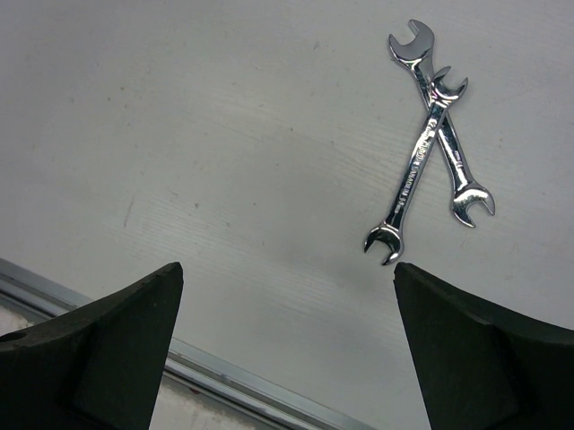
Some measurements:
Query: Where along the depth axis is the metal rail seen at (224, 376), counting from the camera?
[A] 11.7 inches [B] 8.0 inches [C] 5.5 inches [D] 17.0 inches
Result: [A]
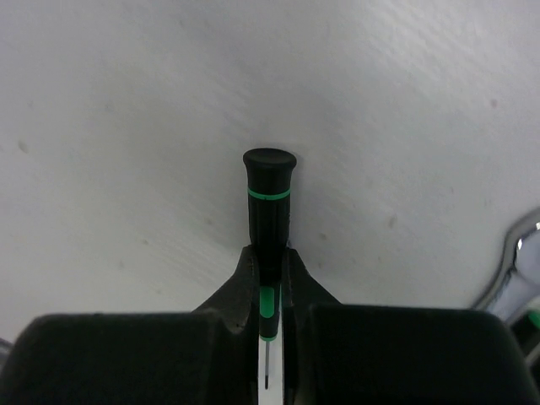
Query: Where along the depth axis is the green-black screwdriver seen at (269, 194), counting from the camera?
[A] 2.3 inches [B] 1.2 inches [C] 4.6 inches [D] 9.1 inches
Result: [C]
